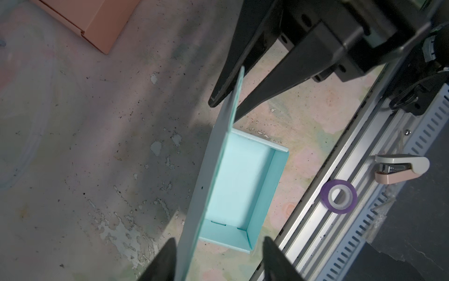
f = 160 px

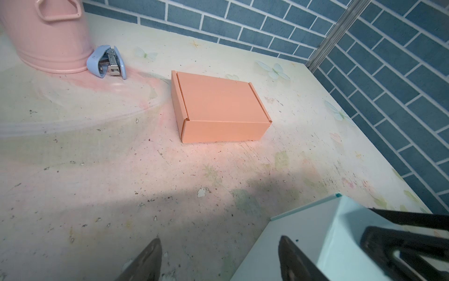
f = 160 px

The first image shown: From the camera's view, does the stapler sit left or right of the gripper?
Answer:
Right
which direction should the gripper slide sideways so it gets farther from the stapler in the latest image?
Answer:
Right
